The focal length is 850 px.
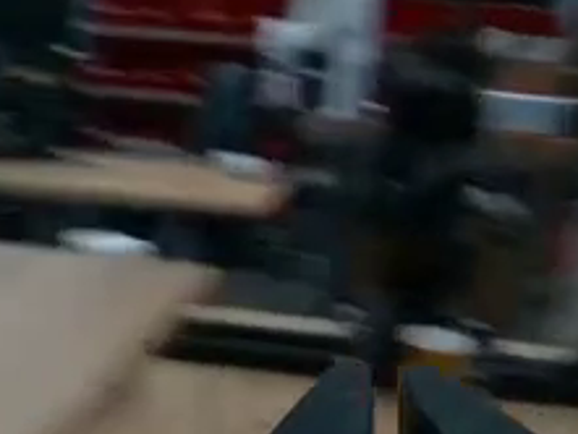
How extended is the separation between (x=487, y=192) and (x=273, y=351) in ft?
0.934

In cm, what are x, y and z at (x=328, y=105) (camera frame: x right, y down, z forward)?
(12.3, -33.9, 262.2)

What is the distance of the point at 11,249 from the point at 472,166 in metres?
0.305

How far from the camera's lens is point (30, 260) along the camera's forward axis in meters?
0.477

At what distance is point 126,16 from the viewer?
14.044 ft

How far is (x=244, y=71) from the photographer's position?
325.7 centimetres

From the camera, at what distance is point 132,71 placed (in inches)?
166.54

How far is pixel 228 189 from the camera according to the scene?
2.428m

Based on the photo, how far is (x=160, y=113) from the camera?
4.094 metres

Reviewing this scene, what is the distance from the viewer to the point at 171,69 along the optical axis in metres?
4.242

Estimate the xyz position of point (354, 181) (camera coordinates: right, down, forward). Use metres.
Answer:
(0.047, -0.025, 0.605)

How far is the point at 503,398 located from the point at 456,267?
12.6 cm

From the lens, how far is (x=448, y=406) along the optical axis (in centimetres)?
8.9

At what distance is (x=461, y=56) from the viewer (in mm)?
636

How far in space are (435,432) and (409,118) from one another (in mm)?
536

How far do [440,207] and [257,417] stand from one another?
0.220m

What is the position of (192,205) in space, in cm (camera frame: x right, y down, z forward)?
(-24.8, -2.8, 220.9)
